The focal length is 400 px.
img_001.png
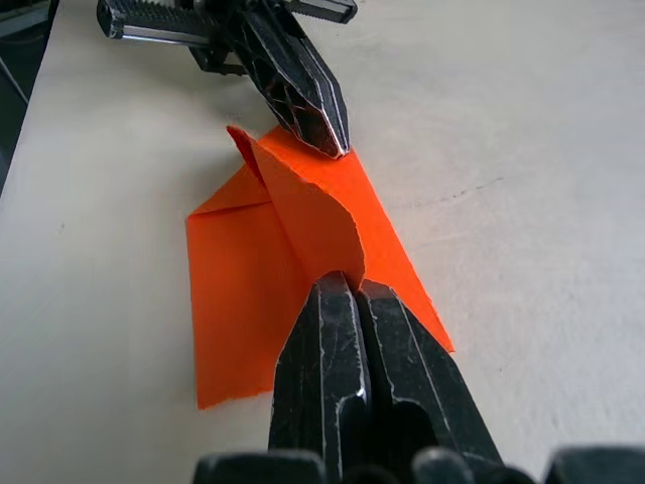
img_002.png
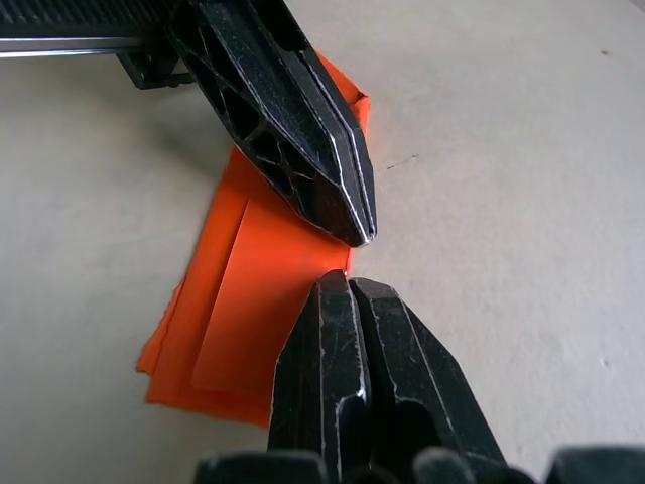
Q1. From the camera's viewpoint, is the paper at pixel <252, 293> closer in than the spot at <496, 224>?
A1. Yes

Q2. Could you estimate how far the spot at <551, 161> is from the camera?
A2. From where the picture was taken, the spot at <551, 161> is about 14 cm away.

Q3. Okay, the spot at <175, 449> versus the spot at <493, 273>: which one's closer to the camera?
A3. Of the spot at <175, 449> and the spot at <493, 273>, the camera is closer to the spot at <175, 449>.

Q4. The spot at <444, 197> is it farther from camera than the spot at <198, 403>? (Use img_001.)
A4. Yes

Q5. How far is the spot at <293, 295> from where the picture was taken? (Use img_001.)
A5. The picture puts the spot at <293, 295> at a depth of 13 cm.

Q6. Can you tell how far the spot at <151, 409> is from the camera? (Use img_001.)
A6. The depth at the spot at <151, 409> is 11 cm.

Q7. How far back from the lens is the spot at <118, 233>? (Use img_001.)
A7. From the lens, the spot at <118, 233> is about 15 cm away.

